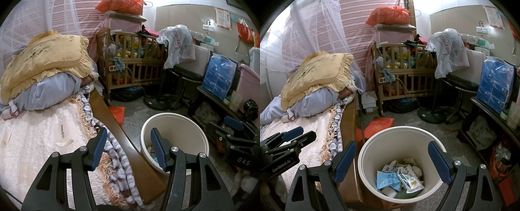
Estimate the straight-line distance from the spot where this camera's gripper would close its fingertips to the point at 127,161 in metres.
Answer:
0.130

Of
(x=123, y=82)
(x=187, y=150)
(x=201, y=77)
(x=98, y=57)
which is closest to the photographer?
(x=187, y=150)

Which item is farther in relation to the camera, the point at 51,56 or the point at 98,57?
the point at 98,57

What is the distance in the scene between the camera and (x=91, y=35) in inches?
45.22

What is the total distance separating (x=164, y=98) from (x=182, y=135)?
971 millimetres

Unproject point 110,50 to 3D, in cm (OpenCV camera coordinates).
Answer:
(-16.2, -51.2, 80.8)

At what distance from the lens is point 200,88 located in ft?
2.487

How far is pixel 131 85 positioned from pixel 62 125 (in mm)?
978

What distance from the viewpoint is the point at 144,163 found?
0.746 ft

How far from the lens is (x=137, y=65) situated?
42.08 inches

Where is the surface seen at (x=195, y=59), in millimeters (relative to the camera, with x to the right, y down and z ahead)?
(708, -494, 813)

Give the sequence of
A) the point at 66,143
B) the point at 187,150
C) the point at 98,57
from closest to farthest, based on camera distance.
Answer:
1. the point at 66,143
2. the point at 187,150
3. the point at 98,57

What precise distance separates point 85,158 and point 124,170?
169 millimetres

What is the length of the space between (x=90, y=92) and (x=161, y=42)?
0.979m

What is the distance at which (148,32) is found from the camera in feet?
3.666

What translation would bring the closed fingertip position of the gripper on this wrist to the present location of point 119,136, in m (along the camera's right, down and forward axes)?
(-0.028, 0.059, 0.167)

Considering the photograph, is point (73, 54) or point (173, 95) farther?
point (173, 95)

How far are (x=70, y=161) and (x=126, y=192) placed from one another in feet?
0.578

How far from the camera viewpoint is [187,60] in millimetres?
897

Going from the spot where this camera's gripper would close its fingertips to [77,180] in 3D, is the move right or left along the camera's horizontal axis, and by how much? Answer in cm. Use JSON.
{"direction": "left", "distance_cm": 3.1}

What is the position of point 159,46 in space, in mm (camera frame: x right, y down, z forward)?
(395, -749, 1059)

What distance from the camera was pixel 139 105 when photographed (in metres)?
1.224

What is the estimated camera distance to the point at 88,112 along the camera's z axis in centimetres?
35.5

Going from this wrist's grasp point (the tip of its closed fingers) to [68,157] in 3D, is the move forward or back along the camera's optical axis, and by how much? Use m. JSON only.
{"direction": "back", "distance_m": 0.066}

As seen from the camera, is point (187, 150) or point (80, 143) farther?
point (187, 150)

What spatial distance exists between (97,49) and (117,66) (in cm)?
61.5

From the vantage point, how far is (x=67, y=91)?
384 millimetres
